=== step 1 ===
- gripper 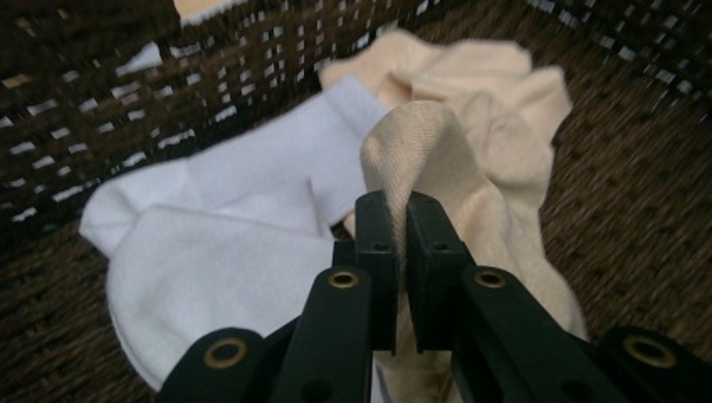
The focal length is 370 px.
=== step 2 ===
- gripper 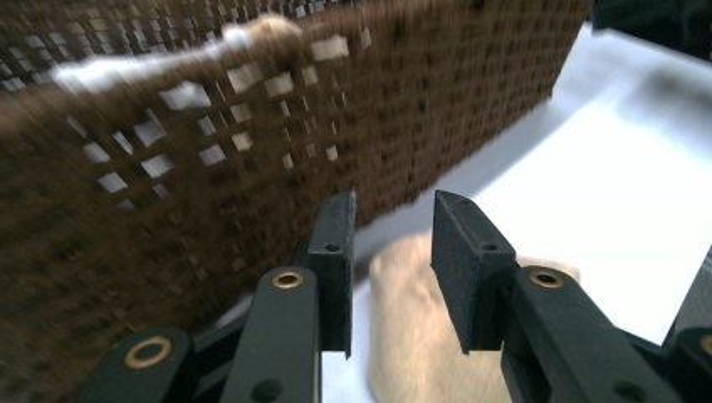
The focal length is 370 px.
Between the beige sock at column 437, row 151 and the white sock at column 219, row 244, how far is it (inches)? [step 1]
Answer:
3.5
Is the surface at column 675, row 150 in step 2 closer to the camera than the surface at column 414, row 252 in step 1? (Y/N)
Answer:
N
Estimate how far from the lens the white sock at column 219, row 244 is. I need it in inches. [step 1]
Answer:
5.5
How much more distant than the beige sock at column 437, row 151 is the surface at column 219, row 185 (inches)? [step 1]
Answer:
2.7
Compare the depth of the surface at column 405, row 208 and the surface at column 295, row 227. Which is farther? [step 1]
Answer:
surface at column 295, row 227
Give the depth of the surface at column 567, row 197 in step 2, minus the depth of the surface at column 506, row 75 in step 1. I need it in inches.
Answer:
2.0
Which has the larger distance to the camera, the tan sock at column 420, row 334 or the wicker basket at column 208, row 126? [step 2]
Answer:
tan sock
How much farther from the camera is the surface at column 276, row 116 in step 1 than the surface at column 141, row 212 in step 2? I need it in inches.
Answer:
3.7
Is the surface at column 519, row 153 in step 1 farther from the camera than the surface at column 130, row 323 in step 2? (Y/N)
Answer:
Y
